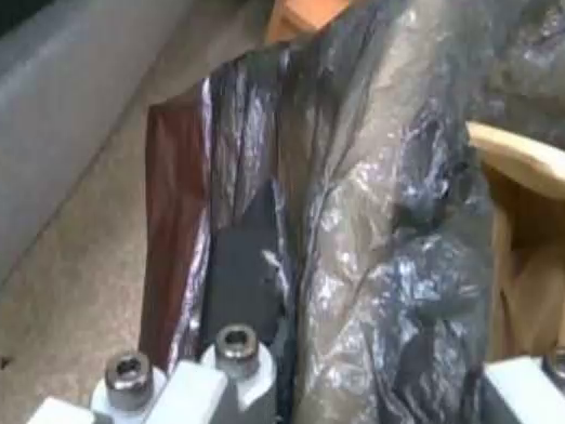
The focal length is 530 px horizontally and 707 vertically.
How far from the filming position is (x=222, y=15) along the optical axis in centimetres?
68.3

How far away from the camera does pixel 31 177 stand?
0.38 metres

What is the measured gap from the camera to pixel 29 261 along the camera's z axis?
439 mm

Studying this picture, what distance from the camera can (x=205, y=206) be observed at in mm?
147

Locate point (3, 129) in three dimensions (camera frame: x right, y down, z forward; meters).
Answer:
(-0.171, -0.038, 0.314)

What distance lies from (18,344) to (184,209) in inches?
12.73

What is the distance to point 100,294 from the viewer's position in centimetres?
44.9

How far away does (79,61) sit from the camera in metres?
0.38

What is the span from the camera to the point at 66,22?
1.126ft

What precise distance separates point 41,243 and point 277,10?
0.35m

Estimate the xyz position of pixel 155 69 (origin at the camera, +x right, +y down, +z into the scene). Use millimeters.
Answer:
(-143, -121, 592)

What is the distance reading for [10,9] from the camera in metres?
0.29

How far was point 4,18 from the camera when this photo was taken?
0.29 m

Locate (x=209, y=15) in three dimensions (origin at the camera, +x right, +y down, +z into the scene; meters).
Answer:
(-0.093, -0.187, 0.671)
